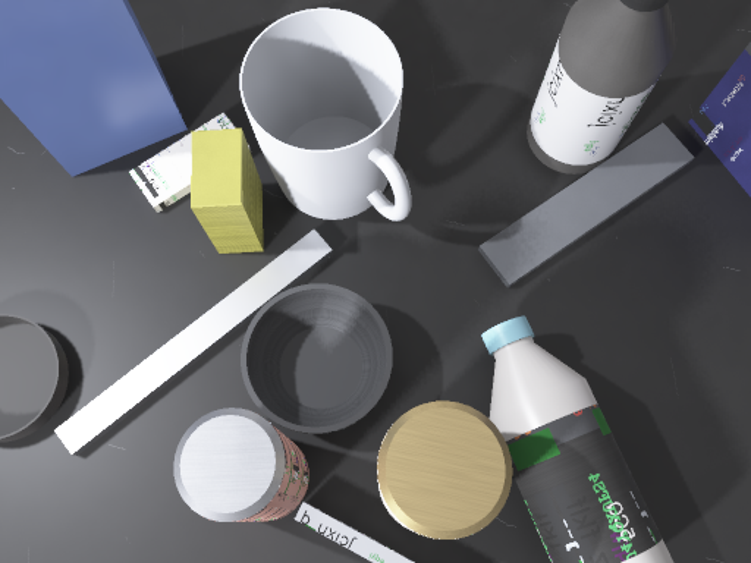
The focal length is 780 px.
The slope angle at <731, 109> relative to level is 90 deg.
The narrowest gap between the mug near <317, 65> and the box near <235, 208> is 0.6 cm.
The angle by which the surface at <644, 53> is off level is 62 deg.
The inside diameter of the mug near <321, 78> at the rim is 9.1 cm.
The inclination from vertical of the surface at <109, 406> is 90 deg.
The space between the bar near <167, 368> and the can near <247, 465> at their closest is 6.2 cm.
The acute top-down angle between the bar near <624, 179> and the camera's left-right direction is 35 deg.
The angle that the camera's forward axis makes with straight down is 17 deg.
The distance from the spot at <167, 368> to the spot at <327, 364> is 10.3 cm.
